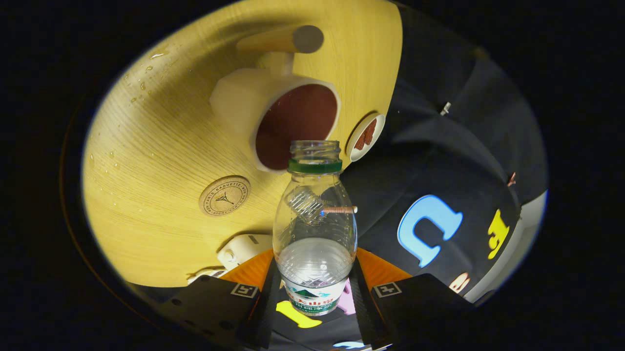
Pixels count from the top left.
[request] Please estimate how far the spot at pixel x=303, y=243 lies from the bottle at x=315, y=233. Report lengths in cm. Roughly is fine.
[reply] around 1 cm
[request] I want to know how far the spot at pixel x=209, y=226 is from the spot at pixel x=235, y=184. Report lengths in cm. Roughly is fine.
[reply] around 12 cm
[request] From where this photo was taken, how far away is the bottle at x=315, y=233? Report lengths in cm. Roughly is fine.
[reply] around 9 cm
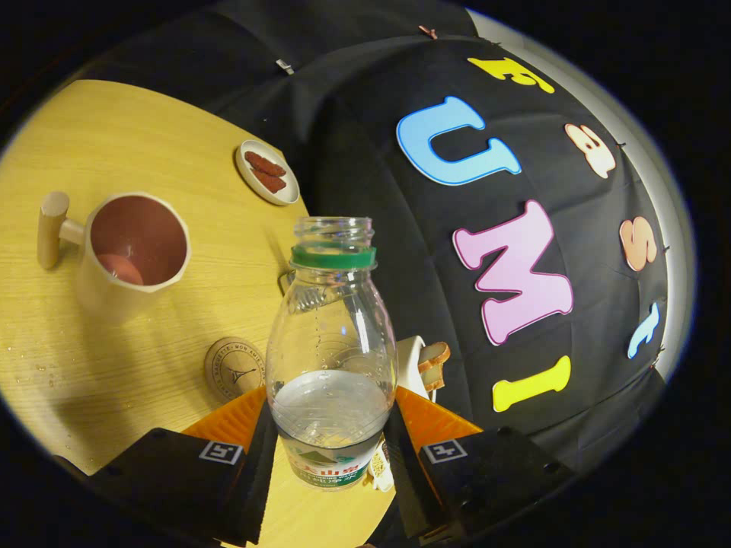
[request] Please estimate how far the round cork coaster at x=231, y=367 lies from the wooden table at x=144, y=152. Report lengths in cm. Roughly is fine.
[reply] around 39 cm
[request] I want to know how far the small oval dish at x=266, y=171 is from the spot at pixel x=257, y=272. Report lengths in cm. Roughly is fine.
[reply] around 33 cm
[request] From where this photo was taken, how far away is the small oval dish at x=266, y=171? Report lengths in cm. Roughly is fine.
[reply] around 53 cm
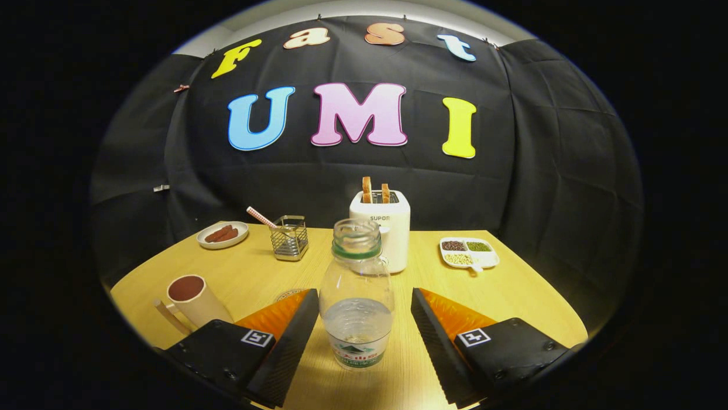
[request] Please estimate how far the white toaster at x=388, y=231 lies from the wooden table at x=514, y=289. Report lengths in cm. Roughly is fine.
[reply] around 32 cm
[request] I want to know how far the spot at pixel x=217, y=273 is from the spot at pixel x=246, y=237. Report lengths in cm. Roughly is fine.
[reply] around 24 cm
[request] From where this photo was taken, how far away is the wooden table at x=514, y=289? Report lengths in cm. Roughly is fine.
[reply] around 27 cm
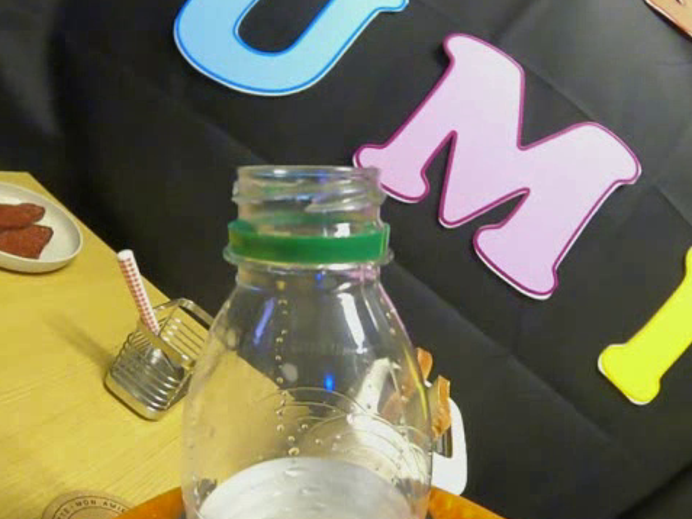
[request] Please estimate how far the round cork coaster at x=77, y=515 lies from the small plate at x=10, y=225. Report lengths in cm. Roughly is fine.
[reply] around 48 cm
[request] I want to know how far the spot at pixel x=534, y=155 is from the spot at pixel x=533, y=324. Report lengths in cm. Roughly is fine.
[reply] around 27 cm
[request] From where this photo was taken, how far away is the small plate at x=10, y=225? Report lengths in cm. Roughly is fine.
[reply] around 54 cm
